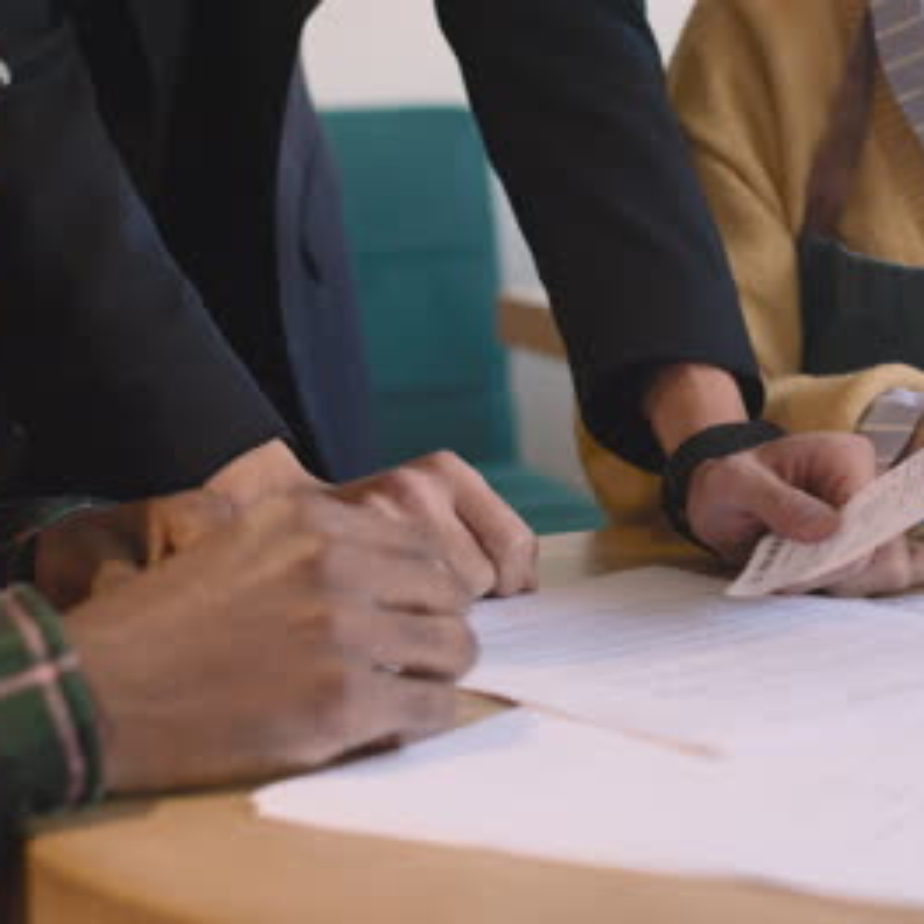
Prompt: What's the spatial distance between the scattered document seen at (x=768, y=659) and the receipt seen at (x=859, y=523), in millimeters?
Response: 108 mm

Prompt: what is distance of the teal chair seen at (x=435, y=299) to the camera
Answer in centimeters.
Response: 248.2 cm

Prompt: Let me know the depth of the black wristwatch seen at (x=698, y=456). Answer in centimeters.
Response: 119.0 cm

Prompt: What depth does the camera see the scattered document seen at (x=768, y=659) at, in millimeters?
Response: 974 mm

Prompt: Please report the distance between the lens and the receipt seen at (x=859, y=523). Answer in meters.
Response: 1.058 m

